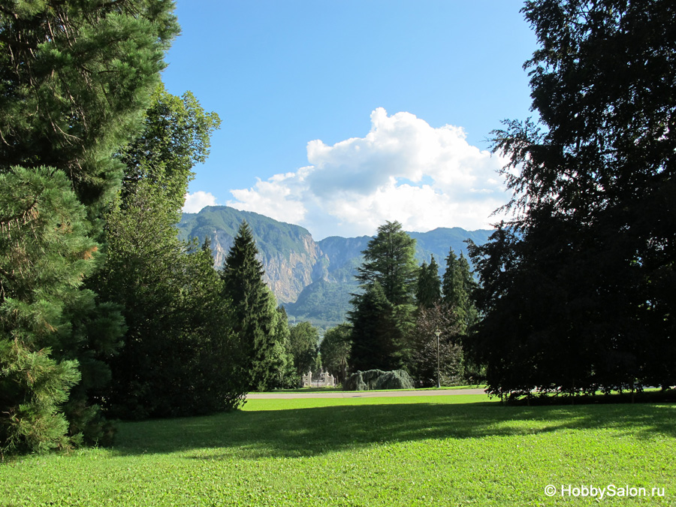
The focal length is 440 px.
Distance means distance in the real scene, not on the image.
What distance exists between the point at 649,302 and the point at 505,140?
660 centimetres

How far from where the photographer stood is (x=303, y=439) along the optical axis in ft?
25.3

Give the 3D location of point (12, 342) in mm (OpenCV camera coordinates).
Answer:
(-4163, 1143, 5590)

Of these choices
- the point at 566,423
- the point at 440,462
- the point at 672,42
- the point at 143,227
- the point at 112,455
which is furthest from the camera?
the point at 143,227

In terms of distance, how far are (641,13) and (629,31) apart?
489 millimetres

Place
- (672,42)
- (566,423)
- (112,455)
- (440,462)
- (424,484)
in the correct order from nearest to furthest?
1. (424,484)
2. (440,462)
3. (112,455)
4. (566,423)
5. (672,42)

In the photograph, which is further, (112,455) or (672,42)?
(672,42)

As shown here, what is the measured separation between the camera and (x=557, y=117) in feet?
45.5

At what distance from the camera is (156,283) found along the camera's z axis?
14711 mm

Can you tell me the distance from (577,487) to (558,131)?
39.9 ft

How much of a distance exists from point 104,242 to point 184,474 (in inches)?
219

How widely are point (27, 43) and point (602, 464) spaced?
944 centimetres

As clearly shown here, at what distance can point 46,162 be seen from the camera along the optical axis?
664cm

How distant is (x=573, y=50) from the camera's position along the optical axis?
567 inches

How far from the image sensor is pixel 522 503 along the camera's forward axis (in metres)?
4.13

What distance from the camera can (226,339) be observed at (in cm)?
1507

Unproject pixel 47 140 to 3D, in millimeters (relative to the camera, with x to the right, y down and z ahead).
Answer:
(-4329, -1691, 6520)

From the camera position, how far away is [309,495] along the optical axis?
4.48 metres

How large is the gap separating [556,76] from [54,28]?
1403 cm

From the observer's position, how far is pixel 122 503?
14.5ft

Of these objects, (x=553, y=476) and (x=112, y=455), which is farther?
(x=112, y=455)

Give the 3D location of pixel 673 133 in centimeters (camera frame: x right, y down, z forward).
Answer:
(929, -333, 1211)
